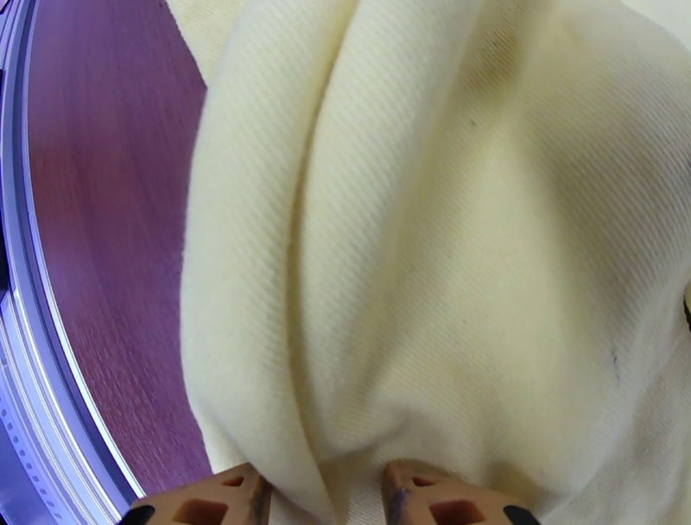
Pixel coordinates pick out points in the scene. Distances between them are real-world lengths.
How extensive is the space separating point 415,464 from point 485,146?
0.075 m

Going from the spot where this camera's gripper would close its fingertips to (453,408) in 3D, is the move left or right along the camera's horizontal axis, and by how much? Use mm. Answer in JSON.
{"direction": "right", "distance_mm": 23}

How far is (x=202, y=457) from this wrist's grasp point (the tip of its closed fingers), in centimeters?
5.1

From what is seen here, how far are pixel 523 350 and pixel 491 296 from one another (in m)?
0.014

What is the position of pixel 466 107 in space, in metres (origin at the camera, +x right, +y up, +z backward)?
(0.025, 0.035, -0.062)

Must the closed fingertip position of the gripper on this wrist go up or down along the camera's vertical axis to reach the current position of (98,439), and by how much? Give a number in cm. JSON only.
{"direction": "down", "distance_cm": 2.2}

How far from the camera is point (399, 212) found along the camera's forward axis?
0.061m

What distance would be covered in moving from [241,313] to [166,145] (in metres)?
0.065

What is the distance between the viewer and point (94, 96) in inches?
3.88

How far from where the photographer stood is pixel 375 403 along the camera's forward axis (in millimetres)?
75

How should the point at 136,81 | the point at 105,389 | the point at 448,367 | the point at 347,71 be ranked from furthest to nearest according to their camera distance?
the point at 105,389
the point at 136,81
the point at 448,367
the point at 347,71

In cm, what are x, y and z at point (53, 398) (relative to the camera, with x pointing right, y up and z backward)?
(-14.7, -5.8, -13.4)

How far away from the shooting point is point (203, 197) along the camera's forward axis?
0.198 feet

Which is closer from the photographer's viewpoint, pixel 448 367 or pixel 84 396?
pixel 448 367

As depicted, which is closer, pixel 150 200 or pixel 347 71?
pixel 347 71

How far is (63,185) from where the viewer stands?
0.107 metres

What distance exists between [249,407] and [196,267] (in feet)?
0.094

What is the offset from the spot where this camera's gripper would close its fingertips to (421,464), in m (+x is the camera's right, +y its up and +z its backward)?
(0.018, 0.004, 0.009)

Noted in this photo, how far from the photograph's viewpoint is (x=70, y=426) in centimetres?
13.4

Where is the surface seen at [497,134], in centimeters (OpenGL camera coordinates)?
(3.2, 3.1, -6.4)

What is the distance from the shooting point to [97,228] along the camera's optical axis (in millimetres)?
104

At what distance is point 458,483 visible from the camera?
0.239 ft

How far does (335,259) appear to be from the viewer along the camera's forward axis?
61mm

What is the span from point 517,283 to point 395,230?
28mm

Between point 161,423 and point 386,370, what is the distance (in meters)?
0.084

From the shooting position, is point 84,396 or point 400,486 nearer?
point 400,486

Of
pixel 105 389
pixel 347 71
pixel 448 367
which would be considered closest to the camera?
pixel 347 71
